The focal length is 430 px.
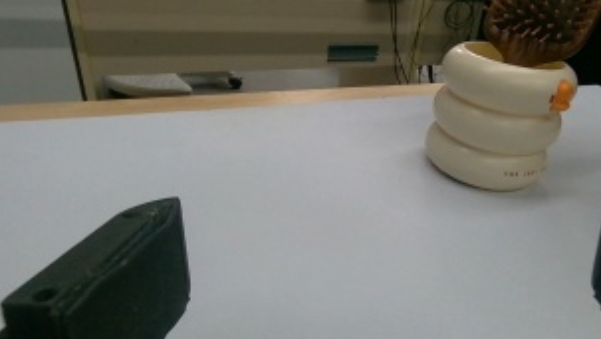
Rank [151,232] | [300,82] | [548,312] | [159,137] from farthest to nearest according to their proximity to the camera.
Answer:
[300,82]
[159,137]
[548,312]
[151,232]

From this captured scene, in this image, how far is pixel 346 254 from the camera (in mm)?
257

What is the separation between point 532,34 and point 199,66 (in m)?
1.296

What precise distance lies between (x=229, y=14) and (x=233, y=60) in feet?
0.501

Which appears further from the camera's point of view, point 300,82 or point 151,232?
point 300,82

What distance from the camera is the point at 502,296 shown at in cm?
23.0

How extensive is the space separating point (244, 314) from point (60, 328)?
0.165 m

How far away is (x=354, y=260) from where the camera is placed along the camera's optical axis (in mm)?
253

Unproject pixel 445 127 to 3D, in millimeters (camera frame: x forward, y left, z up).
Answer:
(336, -116, 33)

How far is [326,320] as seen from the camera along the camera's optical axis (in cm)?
21.3

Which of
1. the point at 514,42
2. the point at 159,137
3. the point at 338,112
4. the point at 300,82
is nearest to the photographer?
the point at 514,42

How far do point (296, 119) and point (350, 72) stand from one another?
130.4 cm

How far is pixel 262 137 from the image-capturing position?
0.392 meters

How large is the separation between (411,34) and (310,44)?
0.412 meters

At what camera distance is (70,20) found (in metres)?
1.263

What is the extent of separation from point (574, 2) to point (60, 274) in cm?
35.4

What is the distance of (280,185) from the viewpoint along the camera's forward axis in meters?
0.323

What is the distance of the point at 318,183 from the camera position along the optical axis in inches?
12.97

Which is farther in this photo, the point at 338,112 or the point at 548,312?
the point at 338,112

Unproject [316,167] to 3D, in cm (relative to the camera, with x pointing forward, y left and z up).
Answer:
(35.0, -1.4, 0.1)

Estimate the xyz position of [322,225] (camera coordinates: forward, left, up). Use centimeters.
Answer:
(28.3, -1.5, -3.7)

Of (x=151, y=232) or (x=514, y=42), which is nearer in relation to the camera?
(x=151, y=232)

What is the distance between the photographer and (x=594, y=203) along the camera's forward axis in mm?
325
